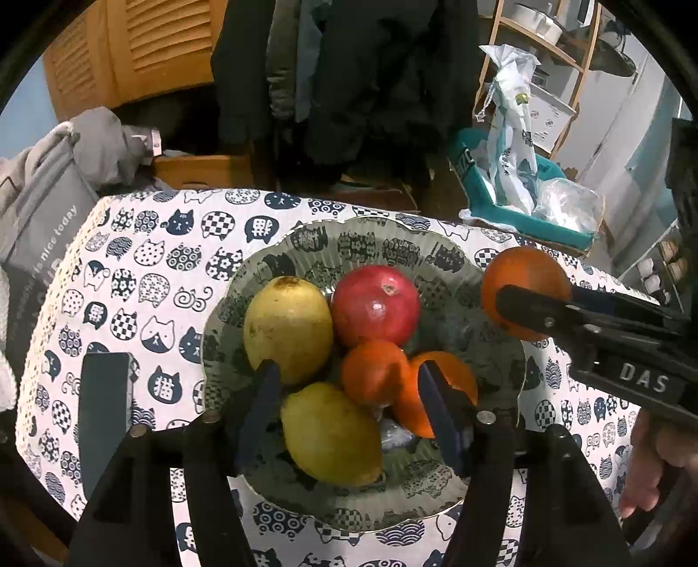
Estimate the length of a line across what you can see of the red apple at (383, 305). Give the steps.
Physical span ≈ 6.5 cm
Edges: (332, 307), (419, 304)
Span in pixels = sqrt((419 - 332)^2 + (307 - 304)^2) = 87 px
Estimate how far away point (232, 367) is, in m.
0.192
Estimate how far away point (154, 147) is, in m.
0.525
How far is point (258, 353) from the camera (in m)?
0.167
